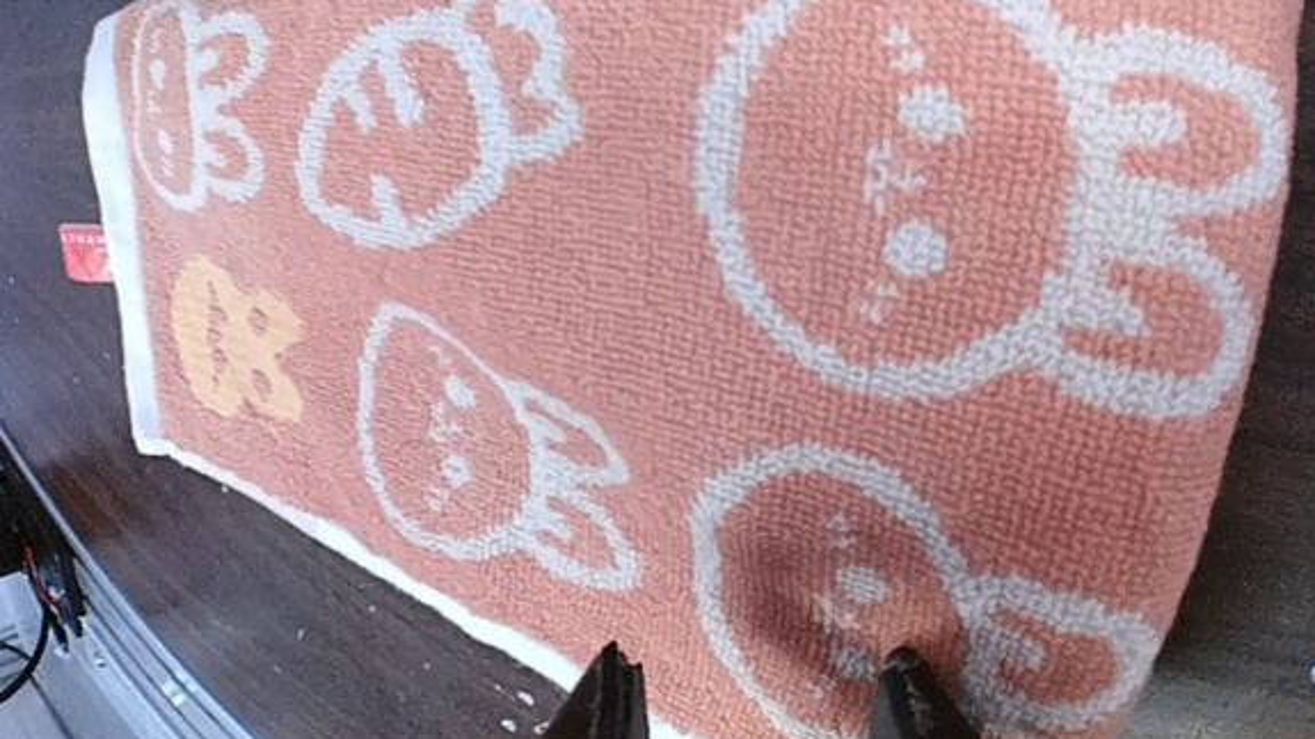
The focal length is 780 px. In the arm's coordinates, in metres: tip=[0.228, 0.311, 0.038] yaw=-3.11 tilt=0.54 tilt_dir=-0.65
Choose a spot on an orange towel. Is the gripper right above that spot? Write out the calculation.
Orange towel: at (755, 303)
Spot straight below the gripper: (788, 646)
Error right in the image: about -0.002 m
Error up in the image: about 0.050 m
Image right, in the arm's axes = (cos(yaw), sin(yaw)) = (cos(-3.11), sin(-3.11)) = (-1.000, -0.032)
Image up, in the arm's axes = (-sin(yaw), cos(yaw)) = (0.032, -1.000)
Move = error right * image right + error up * image up = -0.002 * (-1.000, -0.032) + 0.050 * (0.032, -1.000) = (0.004, -0.050) m
Goal = tip + move = (0.228, 0.311) + (0.004, -0.050) = (0.232, 0.261) m
Distance to move = sqrt(0.004^2 + (-0.050)^2) = 0.050 m
Lined up (within 0.02 m)? 0.050 >= 0.02, so no
